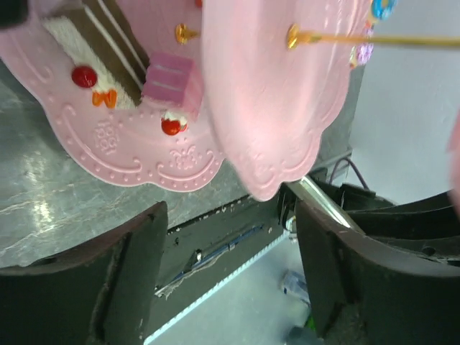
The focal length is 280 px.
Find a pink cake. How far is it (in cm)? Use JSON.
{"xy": [173, 86], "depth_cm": 17.7}
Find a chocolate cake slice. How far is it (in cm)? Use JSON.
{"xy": [93, 31], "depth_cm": 15.3}
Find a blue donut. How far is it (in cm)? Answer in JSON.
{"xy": [382, 11], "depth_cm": 53.7}
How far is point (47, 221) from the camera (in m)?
0.190
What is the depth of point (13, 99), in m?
0.157
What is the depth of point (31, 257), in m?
0.188
